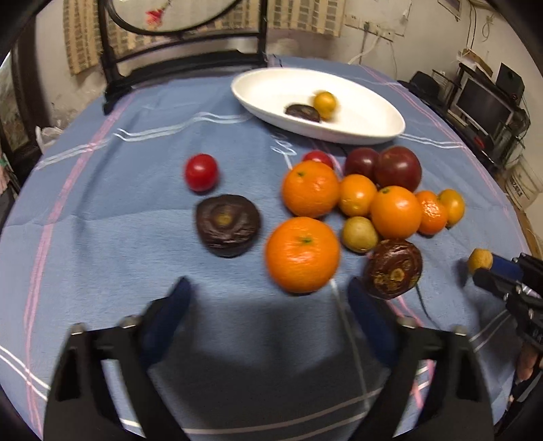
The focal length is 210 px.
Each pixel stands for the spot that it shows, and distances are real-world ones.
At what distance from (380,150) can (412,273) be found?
0.180 meters

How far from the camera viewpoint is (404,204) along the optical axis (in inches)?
4.51

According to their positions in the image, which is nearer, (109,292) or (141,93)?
(109,292)

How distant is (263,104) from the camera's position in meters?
0.262

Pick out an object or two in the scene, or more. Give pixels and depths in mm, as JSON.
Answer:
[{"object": "dark fruit", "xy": [393, 269], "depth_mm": 111}, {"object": "cloth", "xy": [102, 210], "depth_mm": 149}]

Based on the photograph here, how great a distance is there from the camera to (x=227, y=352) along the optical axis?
10.3 cm

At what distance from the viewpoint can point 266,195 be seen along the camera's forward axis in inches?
6.69

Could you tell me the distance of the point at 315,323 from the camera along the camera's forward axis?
0.115m

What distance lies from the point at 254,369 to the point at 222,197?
0.112 meters

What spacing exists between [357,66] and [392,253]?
0.747 metres

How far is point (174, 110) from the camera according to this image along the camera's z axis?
10.27 inches

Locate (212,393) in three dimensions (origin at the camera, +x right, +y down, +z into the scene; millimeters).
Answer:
(-32, 98, 87)

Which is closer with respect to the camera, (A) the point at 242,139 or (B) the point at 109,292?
(B) the point at 109,292

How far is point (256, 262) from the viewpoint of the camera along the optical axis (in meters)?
0.137

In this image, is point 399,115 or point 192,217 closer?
point 192,217

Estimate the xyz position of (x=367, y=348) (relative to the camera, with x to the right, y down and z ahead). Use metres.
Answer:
(0.062, 0.080, 0.104)

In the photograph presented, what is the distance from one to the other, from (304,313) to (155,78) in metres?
0.502

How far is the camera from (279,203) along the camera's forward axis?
166mm
